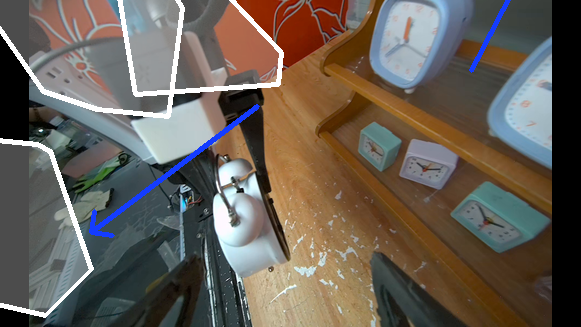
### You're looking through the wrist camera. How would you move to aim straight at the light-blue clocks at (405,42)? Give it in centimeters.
right: 14.3 centimetres and up: 10.7 centimetres

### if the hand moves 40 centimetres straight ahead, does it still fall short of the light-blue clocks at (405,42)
no

